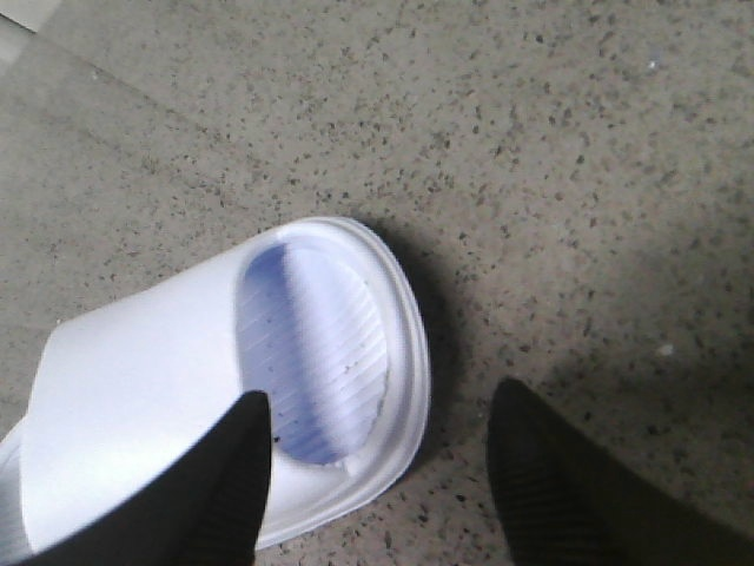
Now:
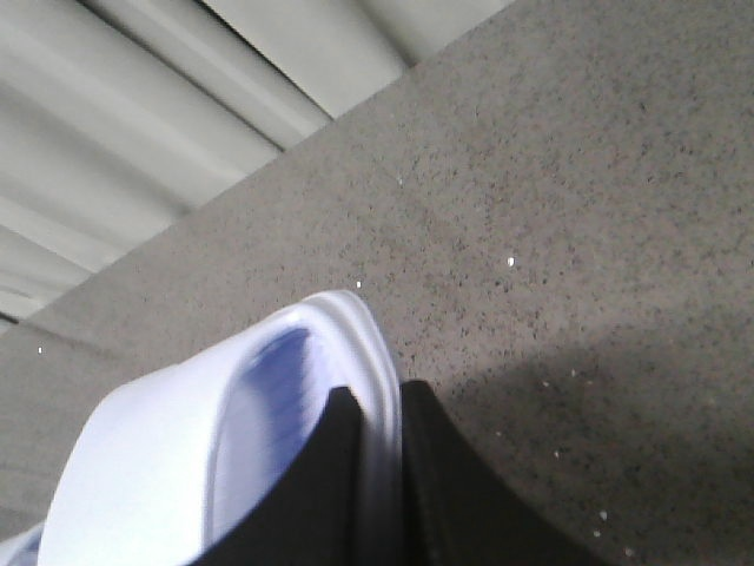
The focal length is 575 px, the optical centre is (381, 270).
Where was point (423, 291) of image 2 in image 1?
[118, 195]
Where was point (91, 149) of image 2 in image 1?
out of view
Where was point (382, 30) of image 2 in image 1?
out of view
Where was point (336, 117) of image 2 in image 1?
[33, 33]
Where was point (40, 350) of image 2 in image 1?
out of view
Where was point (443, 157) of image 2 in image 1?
[129, 34]
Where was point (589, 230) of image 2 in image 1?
[263, 59]
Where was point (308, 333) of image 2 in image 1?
moved
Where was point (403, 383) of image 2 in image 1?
on the gripper
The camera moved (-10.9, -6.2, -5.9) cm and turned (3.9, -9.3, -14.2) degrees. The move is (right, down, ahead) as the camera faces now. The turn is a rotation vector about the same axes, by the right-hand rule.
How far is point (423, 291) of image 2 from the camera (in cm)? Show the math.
Match in image 1: (118, 195)
Lens distortion: small
With the camera's turn undone = (118, 195) rotated by (-3.9, 9.3, 14.2) degrees = (244, 190)
Parallax in x = 244 − 423 = -179 px
Pixels from centre = 244 − 381 = -137 px
Depth = (focal length × move right − pixels from centre × move ahead) ÷ parallax = (575 × (-10.9) − (-137) × (-5.9)) ÷ (-179) = (-6267.5 − 808.3) ÷ (-179) = -7075.8 ÷ (-179) = 39.5 cm
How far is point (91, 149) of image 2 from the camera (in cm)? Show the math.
Match in image 1: out of view, so can't triangulate
Depth by eye ≈ 65.9 cm
